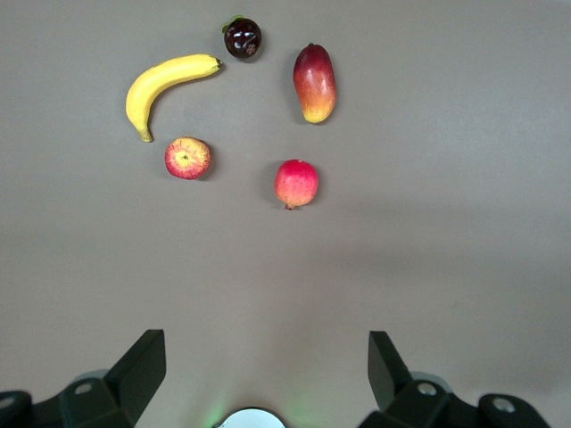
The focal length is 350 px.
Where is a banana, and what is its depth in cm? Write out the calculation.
Position in the image: (185, 69)
Edge pixels: (132, 122), (197, 54)
Size in the image = √((197 - 132)² + (122 - 54)²) = 94 px
Actual size ≈ 16.0 cm
Depth = focal length × actual size / size in the image = 350 × 16.0 / 94 = 59.6 cm
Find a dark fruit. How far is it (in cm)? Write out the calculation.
Position in the image: (243, 35)
Edge pixels: (227, 50), (256, 24)
Size in the image = √((256 - 227)² + (50 - 24)²) = 39 px
Actual size ≈ 6.2 cm
Depth = focal length × actual size / size in the image = 350 × 6.2 / 39 = 55.6 cm
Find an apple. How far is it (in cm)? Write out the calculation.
Position in the image: (187, 155)
Edge pixels: (165, 158), (210, 158)
Size in the image = 210 - 165 = 45 px
Actual size ≈ 7.2 cm
Depth = focal length × actual size / size in the image = 350 × 7.2 / 45 = 56.0 cm
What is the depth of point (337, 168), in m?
0.63
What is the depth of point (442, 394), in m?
0.10
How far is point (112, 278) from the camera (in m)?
0.68
